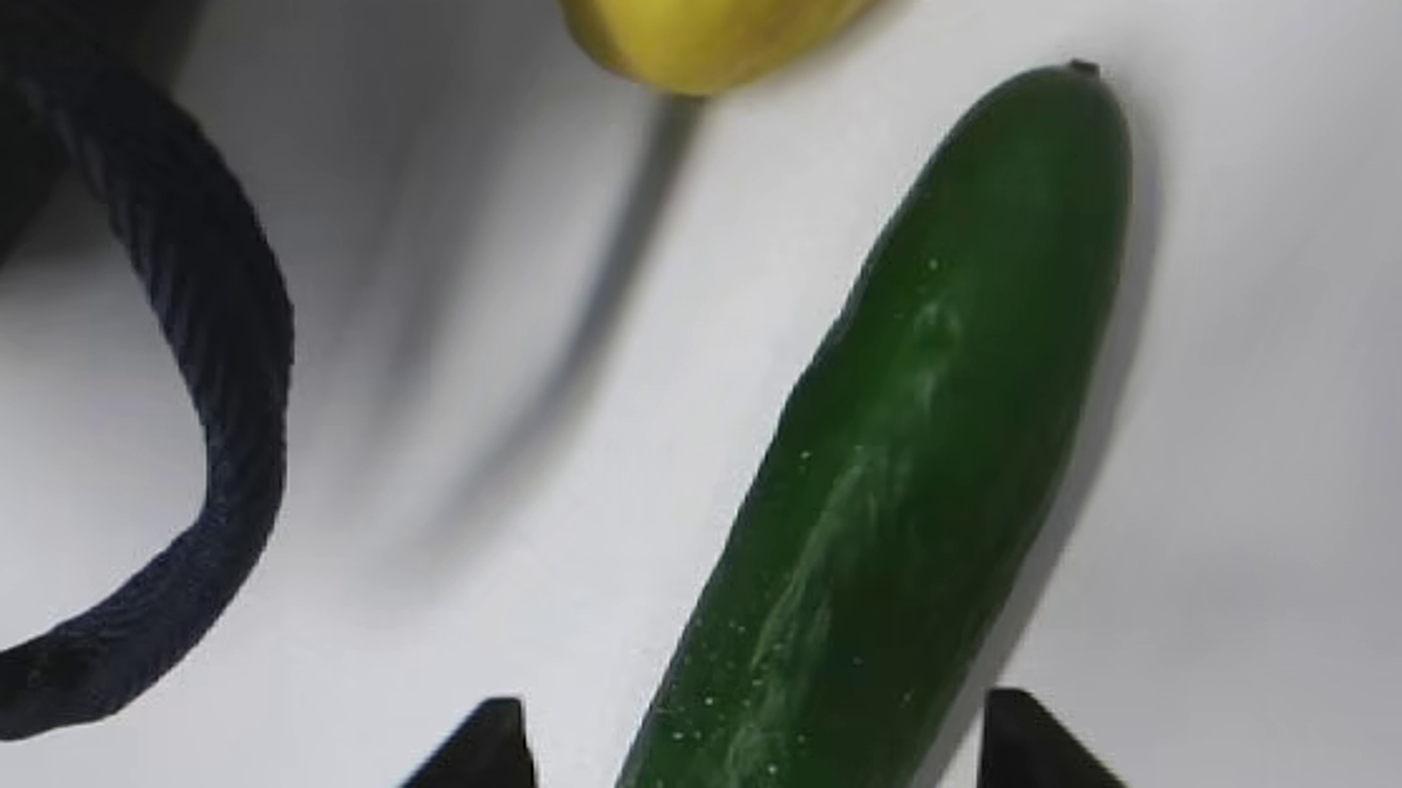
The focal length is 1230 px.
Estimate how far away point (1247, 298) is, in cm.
20.0
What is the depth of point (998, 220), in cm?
17.5
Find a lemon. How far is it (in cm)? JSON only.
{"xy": [683, 26], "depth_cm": 17.9}
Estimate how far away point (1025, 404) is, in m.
0.180
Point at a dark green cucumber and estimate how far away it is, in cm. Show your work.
Pixel: (907, 484)
Endpoints: (748, 496), (997, 613)
Size in the image = √((997 - 748)² + (613 - 496)²) = 275 px
Actual size ≈ 4.3 cm
Distance from the camera = focal length × actual size / size in the image = 1230 × 4.3 / 275 = 19.2 cm
